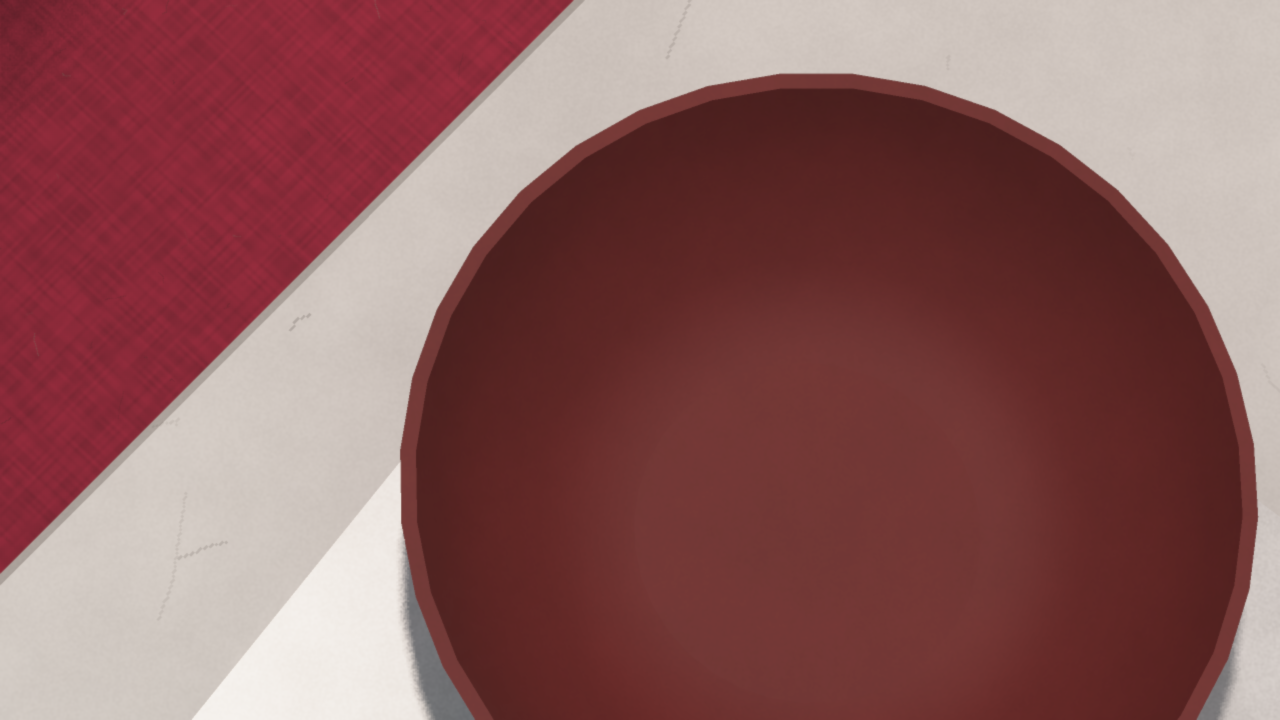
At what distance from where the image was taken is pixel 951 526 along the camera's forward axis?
3.369 ft

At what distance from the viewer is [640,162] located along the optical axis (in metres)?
1.009

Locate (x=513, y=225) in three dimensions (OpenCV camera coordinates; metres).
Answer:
(-0.024, -0.026, 0.994)

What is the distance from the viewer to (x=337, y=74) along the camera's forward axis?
1.836 meters

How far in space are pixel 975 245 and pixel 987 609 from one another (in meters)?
0.072

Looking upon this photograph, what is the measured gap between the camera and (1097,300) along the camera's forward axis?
1.018 metres

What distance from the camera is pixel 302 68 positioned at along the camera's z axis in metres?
1.836

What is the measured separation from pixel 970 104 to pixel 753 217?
0.050m

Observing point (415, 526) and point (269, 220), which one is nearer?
point (415, 526)

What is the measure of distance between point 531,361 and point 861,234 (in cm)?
7.1

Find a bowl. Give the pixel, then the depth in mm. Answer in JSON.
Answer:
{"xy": [826, 428], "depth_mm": 1030}

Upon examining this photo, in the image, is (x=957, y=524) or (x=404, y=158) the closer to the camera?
(x=957, y=524)

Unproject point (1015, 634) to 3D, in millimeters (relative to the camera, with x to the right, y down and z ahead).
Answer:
(74, 54, 1021)

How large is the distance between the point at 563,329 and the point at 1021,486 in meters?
0.096

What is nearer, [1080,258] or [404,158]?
[1080,258]

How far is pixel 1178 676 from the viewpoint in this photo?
0.989 meters

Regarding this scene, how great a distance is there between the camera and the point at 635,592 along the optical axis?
1018mm

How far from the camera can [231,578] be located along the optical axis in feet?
3.337
